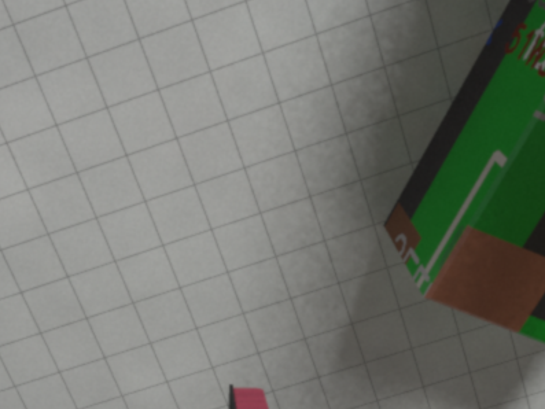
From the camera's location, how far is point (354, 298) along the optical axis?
0.709ft

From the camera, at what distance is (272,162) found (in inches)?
7.85

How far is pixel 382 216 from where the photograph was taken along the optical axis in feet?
0.683

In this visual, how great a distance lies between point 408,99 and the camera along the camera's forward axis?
0.197 metres

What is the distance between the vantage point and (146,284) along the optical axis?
0.208m
